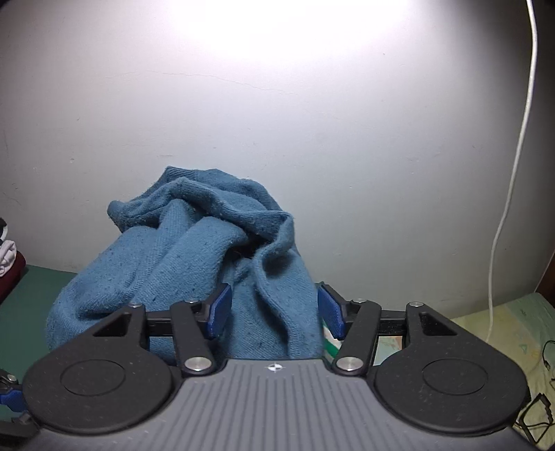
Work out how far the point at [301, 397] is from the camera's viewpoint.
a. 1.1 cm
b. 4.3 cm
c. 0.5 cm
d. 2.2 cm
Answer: b
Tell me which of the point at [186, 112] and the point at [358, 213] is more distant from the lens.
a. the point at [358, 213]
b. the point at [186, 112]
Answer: a
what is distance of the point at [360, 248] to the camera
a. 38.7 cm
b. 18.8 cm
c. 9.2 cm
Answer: a
